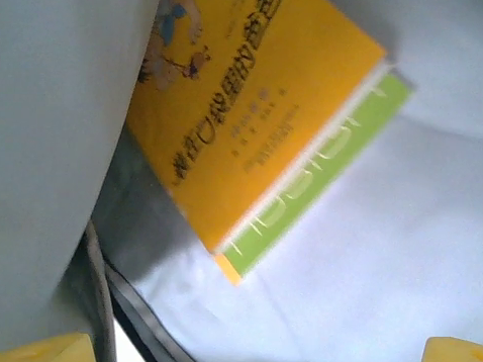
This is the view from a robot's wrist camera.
1. How much should the claw move across and up or down to aim at the yellow book at (246, 108)?
A: 0.7 cm left and 2.3 cm down
B: 0.7 cm left and 2.3 cm up
B
2. How far should you strafe to line up with the green-spined book at (336, 149)?
A: 3.9 cm right
B: 3.9 cm left
A
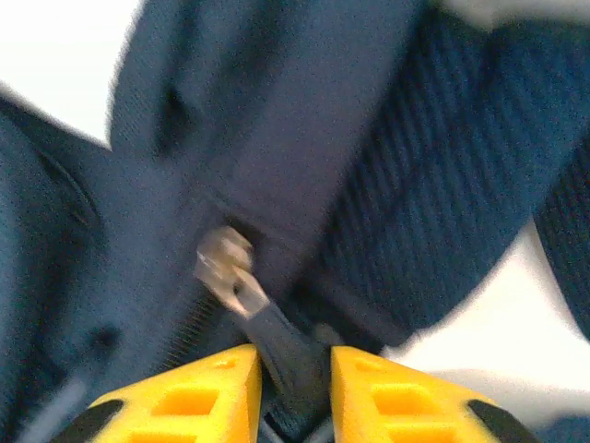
3. How much should the claw move across and up or down to aim at the metal slider at (225, 257)?
A: 1.8 cm left and 2.6 cm down
B: 1.8 cm left and 2.6 cm up
B
